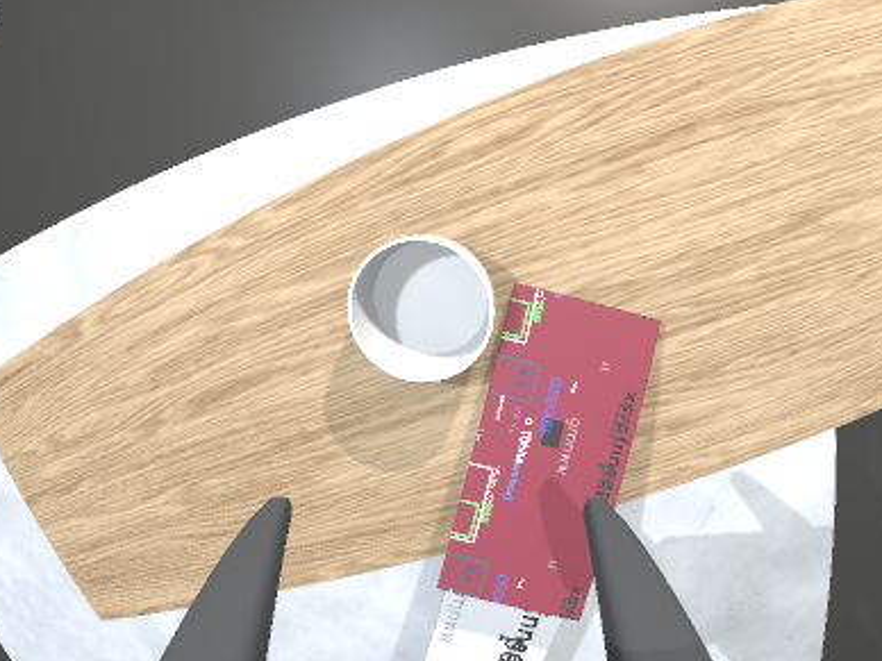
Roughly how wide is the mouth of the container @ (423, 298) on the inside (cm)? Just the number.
6.1
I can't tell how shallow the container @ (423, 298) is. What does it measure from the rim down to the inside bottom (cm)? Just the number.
2.7
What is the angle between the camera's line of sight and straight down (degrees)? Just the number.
17
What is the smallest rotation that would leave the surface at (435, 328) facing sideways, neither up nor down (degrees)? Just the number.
90
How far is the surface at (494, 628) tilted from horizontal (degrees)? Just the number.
0
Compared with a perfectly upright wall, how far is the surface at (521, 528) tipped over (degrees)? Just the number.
70
